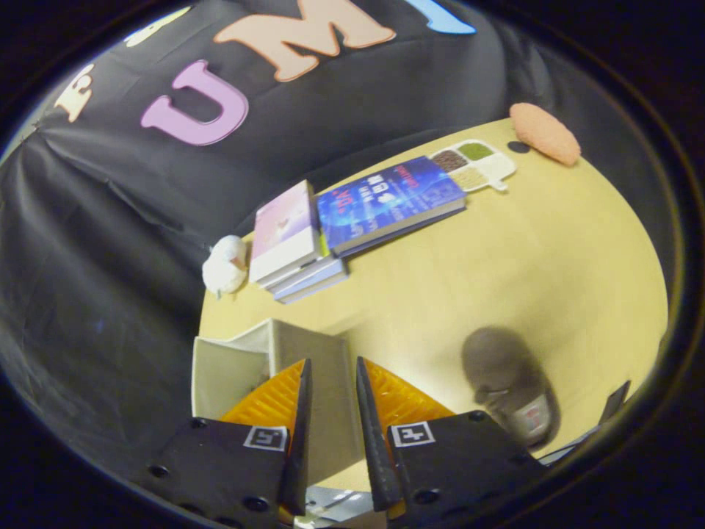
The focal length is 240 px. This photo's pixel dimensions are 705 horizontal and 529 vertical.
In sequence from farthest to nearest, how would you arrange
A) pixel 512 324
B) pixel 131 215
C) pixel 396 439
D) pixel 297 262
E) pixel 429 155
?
pixel 131 215 → pixel 429 155 → pixel 297 262 → pixel 512 324 → pixel 396 439

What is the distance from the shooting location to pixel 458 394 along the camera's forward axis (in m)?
0.27

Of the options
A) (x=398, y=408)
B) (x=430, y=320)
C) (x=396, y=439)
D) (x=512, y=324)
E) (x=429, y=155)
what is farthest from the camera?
(x=429, y=155)

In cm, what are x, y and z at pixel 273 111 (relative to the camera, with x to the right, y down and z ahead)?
(-19.8, -47.6, 49.5)

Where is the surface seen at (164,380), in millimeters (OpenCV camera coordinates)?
(-616, 441, 524)

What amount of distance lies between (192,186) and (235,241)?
1.027ft

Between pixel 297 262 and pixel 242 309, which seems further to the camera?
pixel 242 309

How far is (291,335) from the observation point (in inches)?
10.45

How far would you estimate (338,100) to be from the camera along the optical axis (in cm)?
48.8

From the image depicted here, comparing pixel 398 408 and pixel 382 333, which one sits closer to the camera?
pixel 398 408

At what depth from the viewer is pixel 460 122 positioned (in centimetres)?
53.2

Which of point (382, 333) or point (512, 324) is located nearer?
point (512, 324)

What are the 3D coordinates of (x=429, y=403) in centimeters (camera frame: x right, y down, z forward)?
(3.6, 7.0, 8.6)

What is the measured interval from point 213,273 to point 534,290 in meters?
0.70

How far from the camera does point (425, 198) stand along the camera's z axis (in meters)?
0.41

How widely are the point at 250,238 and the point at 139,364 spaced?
2.070ft

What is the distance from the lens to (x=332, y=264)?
0.45m

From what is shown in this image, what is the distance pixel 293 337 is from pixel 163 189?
0.81 m

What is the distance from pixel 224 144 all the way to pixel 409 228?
598mm

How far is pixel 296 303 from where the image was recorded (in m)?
0.50

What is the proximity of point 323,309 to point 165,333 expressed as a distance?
0.62 m

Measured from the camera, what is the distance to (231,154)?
1.952ft

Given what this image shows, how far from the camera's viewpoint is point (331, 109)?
51.2 centimetres
